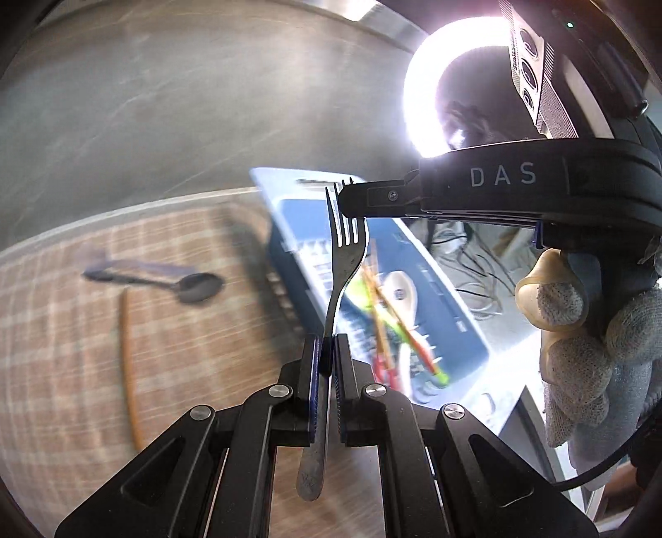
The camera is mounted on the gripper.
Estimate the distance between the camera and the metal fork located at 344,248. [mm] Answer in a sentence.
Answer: In camera coordinates, the metal fork located at 344,248 has a depth of 138 millimeters.
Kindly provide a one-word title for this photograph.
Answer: Utensils
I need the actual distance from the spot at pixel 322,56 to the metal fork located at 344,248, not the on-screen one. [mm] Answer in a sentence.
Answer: The distance of the spot at pixel 322,56 from the metal fork located at 344,248 is about 333 millimeters.
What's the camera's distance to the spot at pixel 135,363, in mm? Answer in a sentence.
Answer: The spot at pixel 135,363 has a depth from the camera of 164 millimeters.
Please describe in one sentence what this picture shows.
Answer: A black gripper holds a metal fork above a checked cloth, with a blue bin of assorted utensils behind it and a gloved hand at the right.
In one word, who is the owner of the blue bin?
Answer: Unknown
